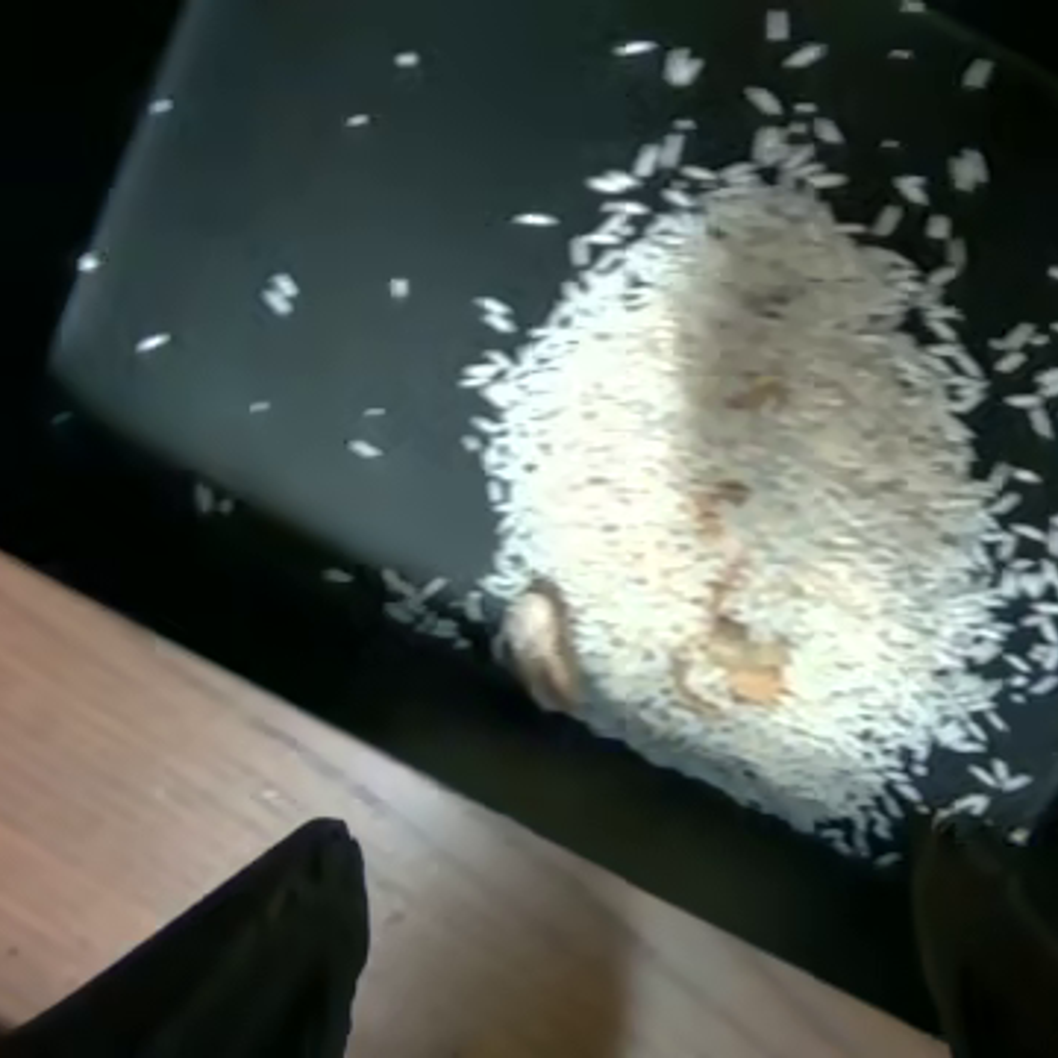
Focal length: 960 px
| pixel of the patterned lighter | No patterned lighter in this image. |
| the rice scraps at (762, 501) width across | 11 cm. |
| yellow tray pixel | Not in frame. |
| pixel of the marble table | No marble table visible. |
